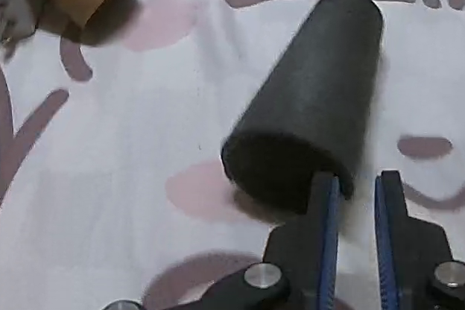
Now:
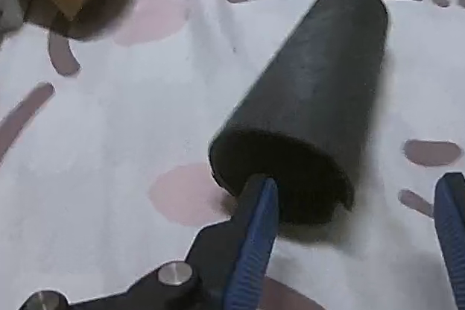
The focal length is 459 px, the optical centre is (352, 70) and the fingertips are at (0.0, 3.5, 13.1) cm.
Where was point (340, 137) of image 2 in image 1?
[341, 137]
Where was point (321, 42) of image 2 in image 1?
[321, 48]
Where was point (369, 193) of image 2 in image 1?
[367, 186]
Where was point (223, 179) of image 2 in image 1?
[235, 176]
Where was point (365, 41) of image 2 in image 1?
[362, 45]
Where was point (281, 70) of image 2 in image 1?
[284, 75]
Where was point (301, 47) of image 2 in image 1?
[303, 53]
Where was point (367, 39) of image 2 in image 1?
[364, 43]
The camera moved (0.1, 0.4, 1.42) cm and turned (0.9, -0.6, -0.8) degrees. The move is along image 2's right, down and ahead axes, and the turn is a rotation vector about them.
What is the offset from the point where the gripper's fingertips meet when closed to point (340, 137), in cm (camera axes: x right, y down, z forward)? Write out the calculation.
Same point in image 1: (341, 137)
Lens distortion: small
Without the rotation = (341, 137) rotated by (-0.9, 0.6, 0.8) degrees = (345, 144)
Parallax in y = 144 - 137 = 7 px, too small to triangulate
Depth ≈ 13.1 cm
Right of the camera = (x - centre x) * depth / focal length = (340 - 352) * 13.1 / 459 = -0.3 cm
Down from the camera = (y - centre y) * depth / focal length = (137 - 70) * 13.1 / 459 = 1.9 cm
From the fingertips = (right, down, depth) - fingertips = (-0.3, 1.9, 13.1) - (0.0, 3.5, 13.1) = (-0.3, -1.6, 0.0) cm
Between the fingers? maybe
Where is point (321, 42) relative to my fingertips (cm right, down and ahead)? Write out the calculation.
Same point in image 1: (321, 48)
Lens distortion: small
Without the rotation = (321, 48) rotated by (-0.9, 0.6, 0.8) degrees = (326, 55)
Parallax in y = 55 - 42 = 13 px
Pixels from centre = 55 - 70 = -15 px
Depth = (focal length * move down - pixels from centre * move ahead) / parallax = (459 * 0.4 - (-15) * 1.42) / 13 = (183.6 - (-21.3)) / 13 = 204.9 / 13 = 15.8 cm
Right of the camera = (x - centre x) * depth / focal length = (321 - 352) * 15.8 / 459 = -1.1 cm
Down from the camera = (y - centre y) * depth / focal length = (42 - 70) * 15.8 / 459 = -1.0 cm
From the fingertips = (right, down, depth) - fingertips = (-1.1, -1.0, 15.8) - (0.0, 3.5, 13.1) = (-1.1, -4.5, 2.7) cm
Between the fingers? no
